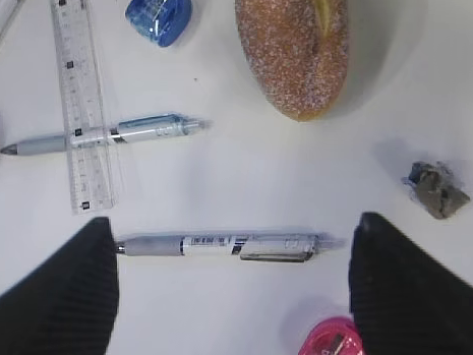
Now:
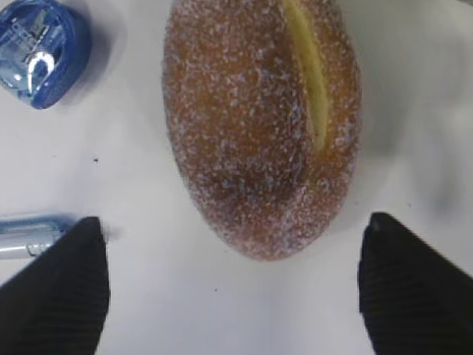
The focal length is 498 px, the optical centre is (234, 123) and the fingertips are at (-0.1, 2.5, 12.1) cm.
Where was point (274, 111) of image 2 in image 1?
[295, 10]
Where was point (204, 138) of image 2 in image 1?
[259, 28]
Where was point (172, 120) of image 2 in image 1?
[241, 24]
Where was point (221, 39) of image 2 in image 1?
out of view
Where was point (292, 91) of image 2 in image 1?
[305, 0]
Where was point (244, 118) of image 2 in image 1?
[279, 14]
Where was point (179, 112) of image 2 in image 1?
[244, 17]
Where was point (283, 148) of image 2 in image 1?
[302, 30]
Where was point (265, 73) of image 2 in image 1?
out of view
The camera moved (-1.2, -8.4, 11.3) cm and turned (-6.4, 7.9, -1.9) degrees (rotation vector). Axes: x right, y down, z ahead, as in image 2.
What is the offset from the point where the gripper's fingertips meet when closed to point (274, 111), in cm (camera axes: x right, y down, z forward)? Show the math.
Match in image 1: (295, 10)
Lens distortion: small
With the camera's turn undone = (295, 10) rotated by (6.4, -7.9, 1.9) degrees = (232, -48)
Shift in y = -48 - 111 = -159 px
Pixels from centre = -48 - 123 = -171 px
Depth = (focal length × move down - pixels from centre × move ahead) / shift = (498 × (-8.4) - (-171) × 11.3) / (-159) = (-4183.2 - (-1932.3)) / (-159) = -2250.9 / (-159) = 14.2 cm
Right of the camera = (x - centre x) × depth / focal length = (274 - 234) × 14.2 / 498 = 1.1 cm
Down from the camera = (y - centre y) × depth / focal length = (111 - 123) × 14.2 / 498 = -0.3 cm
Offset = (right, down, depth) - fingertips = (1.1, -0.3, 14.2) - (-0.1, 2.5, 12.1) = (1.2, -2.8, 2.1) cm
Between the fingers? no
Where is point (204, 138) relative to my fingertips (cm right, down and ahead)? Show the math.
Match in image 1: (259, 28)
Lens distortion: small
With the camera's turn undone = (259, 28) rotated by (6.4, -7.9, 1.9) degrees = (194, -32)
Shift in y = -32 - 138 = -170 px
Pixels from centre = -32 - 123 = -155 px
Depth = (focal length × move down - pixels from centre × move ahead) / shift = (498 × (-8.4) - (-155) × 11.3) / (-170) = (-4183.2 - (-1751.5)) / (-170) = -2431.7 / (-170) = 14.3 cm
Right of the camera = (x - centre x) × depth / focal length = (204 - 234) × 14.3 / 498 = -0.9 cm
Down from the camera = (y - centre y) × depth / focal length = (138 - 123) × 14.3 / 498 = 0.4 cm
Offset = (right, down, depth) - fingertips = (-0.9, 0.4, 14.3) - (-0.1, 2.5, 12.1) = (-0.8, -2.1, 2.2) cm
Between the fingers? no
